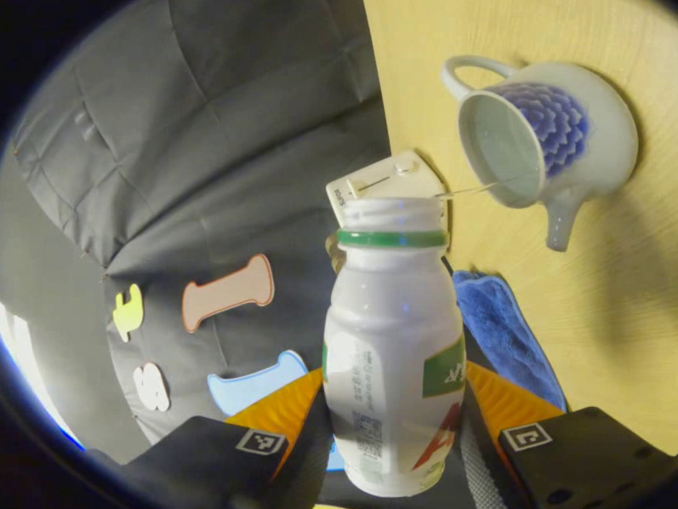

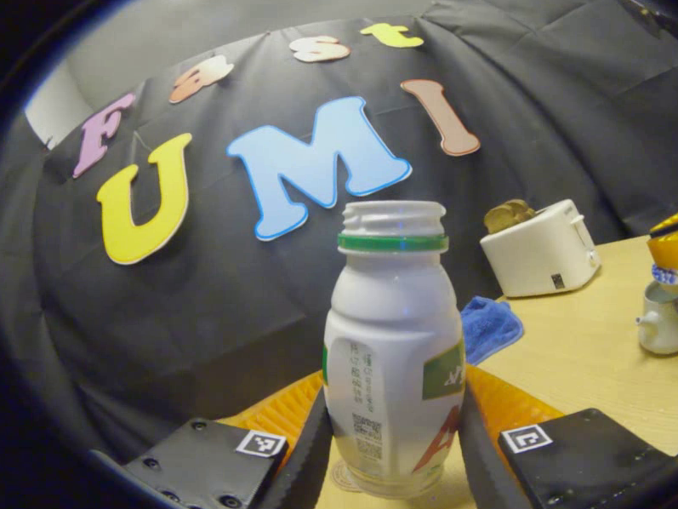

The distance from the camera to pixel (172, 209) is 56.3 cm.
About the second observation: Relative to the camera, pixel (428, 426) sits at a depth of 7.8 cm.
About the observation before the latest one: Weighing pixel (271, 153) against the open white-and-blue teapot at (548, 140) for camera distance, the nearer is the open white-and-blue teapot at (548, 140).
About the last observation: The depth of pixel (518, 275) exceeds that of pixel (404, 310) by 36.9 cm.
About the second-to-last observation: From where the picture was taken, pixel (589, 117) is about 6.0 cm away.
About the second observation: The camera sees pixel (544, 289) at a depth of 38.4 cm.
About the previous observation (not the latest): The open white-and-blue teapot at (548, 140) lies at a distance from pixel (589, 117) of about 2.9 cm.
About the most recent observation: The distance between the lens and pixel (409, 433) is 7.8 cm.
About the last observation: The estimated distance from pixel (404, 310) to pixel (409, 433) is 5.9 cm.
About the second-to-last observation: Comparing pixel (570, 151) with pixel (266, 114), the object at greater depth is pixel (266, 114).
